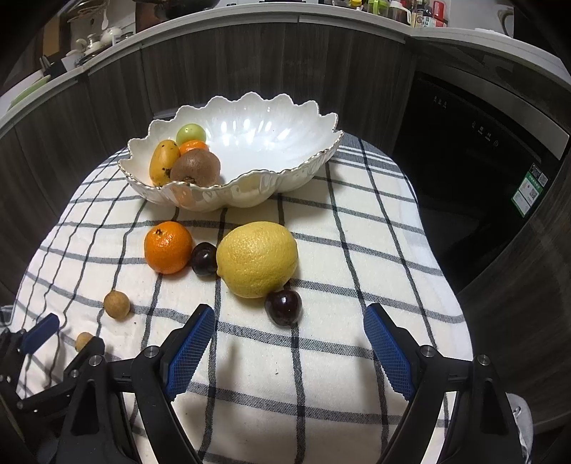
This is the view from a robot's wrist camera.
Prompt: Compare point [354, 196] with point [236, 109]: which one is closer to the camera?
a. point [236, 109]
b. point [354, 196]
Response: b

Prompt: distance camera point [248, 218]
a. 22.7 centimeters
b. 49.7 centimeters
c. 237.3 centimeters
d. 108.6 centimeters
Response: a

Prompt: Say the depth of point [309, 129].
a. 28.7 centimeters
b. 13.5 centimeters
c. 61.3 centimeters
Response: a

Prompt: Tell me the distance from the viewpoint to point [463, 304].
a. 78.9 centimeters
b. 35.0 centimeters
c. 118.5 centimeters
d. 52.6 centimeters
Response: b

